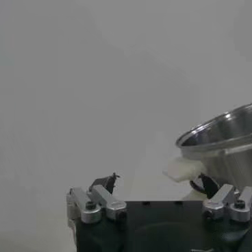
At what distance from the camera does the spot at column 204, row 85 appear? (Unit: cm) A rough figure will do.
Depth: 62 centimetres.

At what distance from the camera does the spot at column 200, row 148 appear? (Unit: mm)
It's roughly 272 millimetres from the lens.

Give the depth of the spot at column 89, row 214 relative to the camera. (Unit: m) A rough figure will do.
Somewhere near 0.15 metres.

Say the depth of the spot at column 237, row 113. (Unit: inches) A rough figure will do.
It's 18 inches away.

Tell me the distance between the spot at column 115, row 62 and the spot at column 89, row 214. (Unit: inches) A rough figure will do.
Looks like 20 inches.

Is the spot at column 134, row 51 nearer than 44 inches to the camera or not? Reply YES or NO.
YES

